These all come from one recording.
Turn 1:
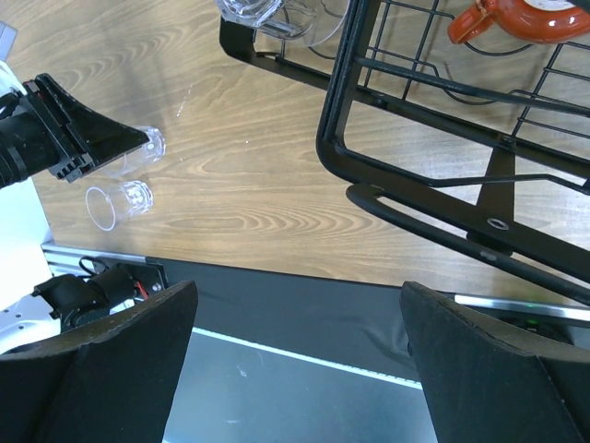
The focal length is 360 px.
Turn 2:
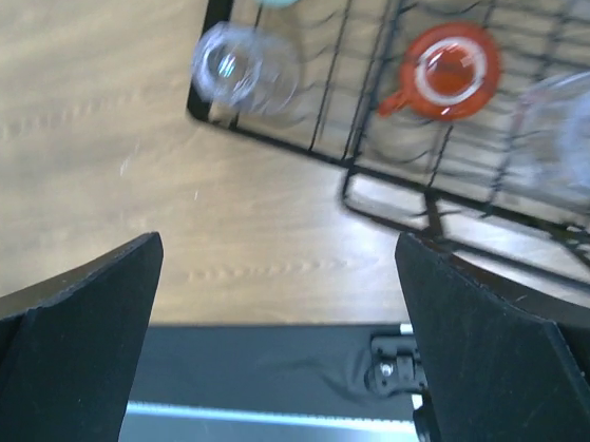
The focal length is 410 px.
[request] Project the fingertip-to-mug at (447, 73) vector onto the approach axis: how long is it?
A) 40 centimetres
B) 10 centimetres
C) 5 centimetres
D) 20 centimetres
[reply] D) 20 centimetres
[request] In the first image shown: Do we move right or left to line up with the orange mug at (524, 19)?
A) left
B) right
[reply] B) right
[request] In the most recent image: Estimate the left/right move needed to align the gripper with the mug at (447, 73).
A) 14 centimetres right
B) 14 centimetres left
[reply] A) 14 centimetres right
